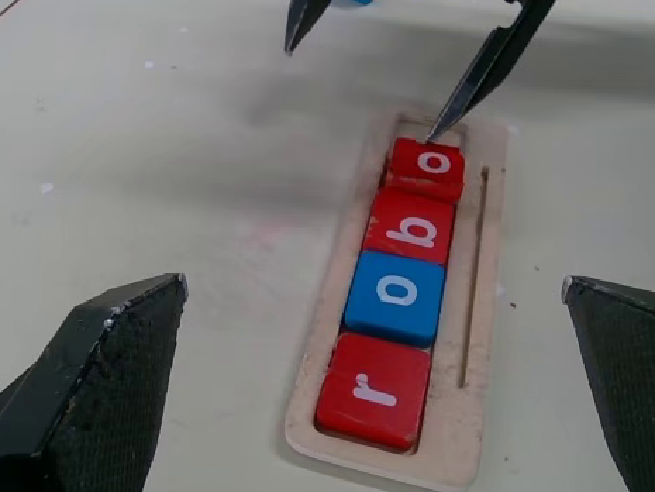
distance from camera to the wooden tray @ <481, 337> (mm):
178
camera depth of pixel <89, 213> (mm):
201
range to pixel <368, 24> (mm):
293
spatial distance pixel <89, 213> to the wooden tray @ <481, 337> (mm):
144
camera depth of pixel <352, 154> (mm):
231
